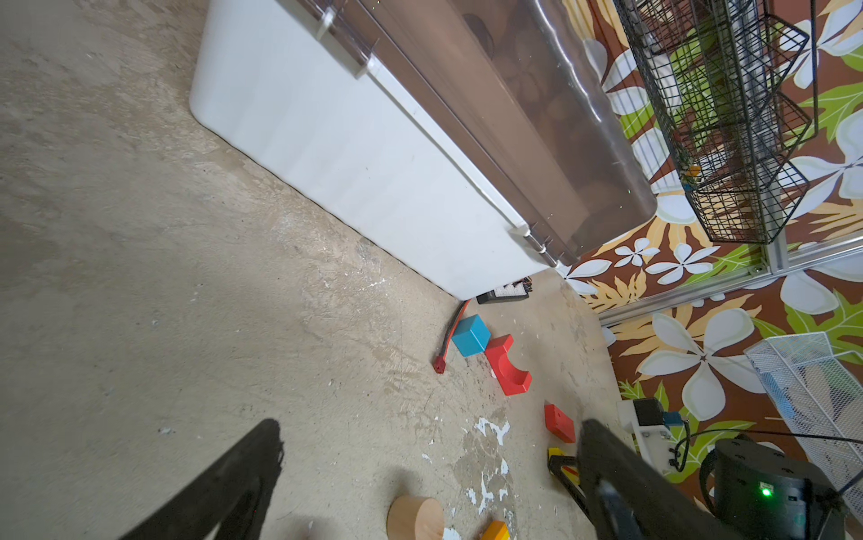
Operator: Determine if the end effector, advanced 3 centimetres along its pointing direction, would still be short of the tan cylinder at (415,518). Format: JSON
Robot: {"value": true}
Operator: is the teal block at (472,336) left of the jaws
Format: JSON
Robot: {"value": false}
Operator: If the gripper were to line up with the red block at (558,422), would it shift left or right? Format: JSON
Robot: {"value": "right"}
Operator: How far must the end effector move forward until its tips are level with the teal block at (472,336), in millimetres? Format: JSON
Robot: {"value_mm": 202}
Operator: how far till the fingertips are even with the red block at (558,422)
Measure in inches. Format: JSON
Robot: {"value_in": 8.9}
